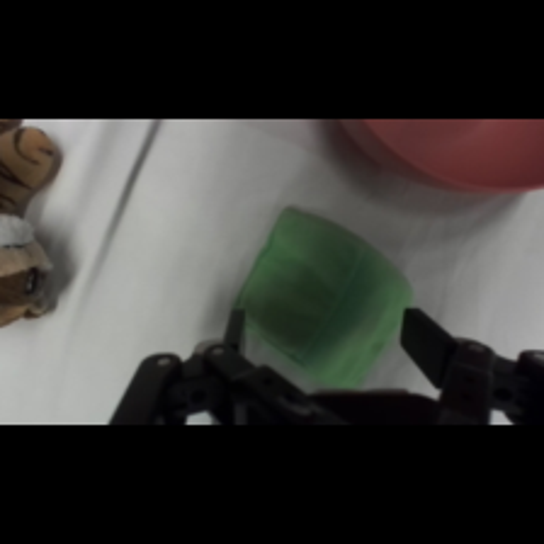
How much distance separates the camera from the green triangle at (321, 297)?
6.7 in
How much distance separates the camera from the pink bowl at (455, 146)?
7.5 in
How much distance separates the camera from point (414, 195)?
7.8 in
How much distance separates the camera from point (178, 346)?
7.8 in
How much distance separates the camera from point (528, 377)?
4.0 in
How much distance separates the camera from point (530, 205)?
8.0 in
